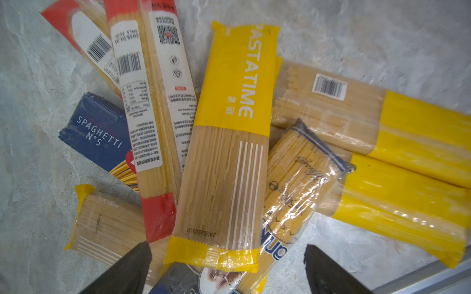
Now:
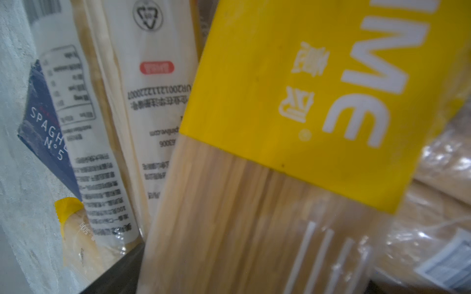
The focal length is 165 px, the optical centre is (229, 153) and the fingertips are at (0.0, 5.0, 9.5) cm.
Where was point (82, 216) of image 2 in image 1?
[96, 194]
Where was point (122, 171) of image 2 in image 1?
[161, 127]
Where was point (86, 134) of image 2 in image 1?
[145, 113]
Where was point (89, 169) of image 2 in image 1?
[143, 128]
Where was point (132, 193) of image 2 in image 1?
[164, 138]
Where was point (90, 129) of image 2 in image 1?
[146, 110]
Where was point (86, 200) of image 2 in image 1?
[138, 145]
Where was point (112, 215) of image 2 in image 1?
[151, 151]
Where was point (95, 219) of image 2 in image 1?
[142, 155]
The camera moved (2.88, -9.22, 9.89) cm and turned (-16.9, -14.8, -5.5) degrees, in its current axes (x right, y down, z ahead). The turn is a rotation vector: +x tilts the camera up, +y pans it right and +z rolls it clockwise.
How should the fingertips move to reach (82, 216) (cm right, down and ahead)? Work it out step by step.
In image 1: (96, 194)
Lens distortion: small
Without the rotation = (96, 194) rotated by (16.9, 14.8, 5.5) degrees = (156, 133)
Parallax in y = 133 - 216 = -83 px
Pixels from centre = 133 - 153 = -20 px
Depth = (focal length * move down - pixels from centre * move ahead) / parallax = (165 * (-9.22) - (-20) * 9.89) / (-83) = (-1521.3 - (-197.8)) / (-83) = -1323.5 / (-83) = 15.9 cm
Right of the camera ~ -14.2 cm
Down from the camera ~ 5.7 cm
From the fingertips = (right, down, depth) - fingertips = (-14.2, 5.7, 15.9) - (0.0, 5.0, 9.5) = (-14.2, 0.7, 6.4) cm
Would the fingertips close on that exact spot? no
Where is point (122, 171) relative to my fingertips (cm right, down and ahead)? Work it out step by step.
In image 1: (161, 127)
Lens distortion: small
Without the rotation = (161, 127) rotated by (16.9, 14.8, 5.5) degrees = (208, 72)
Parallax in y = 72 - 171 = -99 px
Pixels from centre = 72 - 153 = -81 px
Depth = (focal length * move down - pixels from centre * move ahead) / parallax = (165 * (-9.22) - (-81) * 9.89) / (-99) = (-1521.3 - (-801.09)) / (-99) = -720.21 / (-99) = 7.3 cm
Right of the camera = (x - centre x) * depth / focal length = (122 - 229) * 7.3 / 165 = -4.7 cm
Down from the camera = (y - centre y) * depth / focal length = (171 - 153) * 7.3 / 165 = 0.8 cm
From the fingertips = (right, down, depth) - fingertips = (-4.7, 0.8, 7.3) - (0.0, 5.0, 9.5) = (-4.7, -4.2, -2.2) cm
Would the fingertips close on that exact spot? no
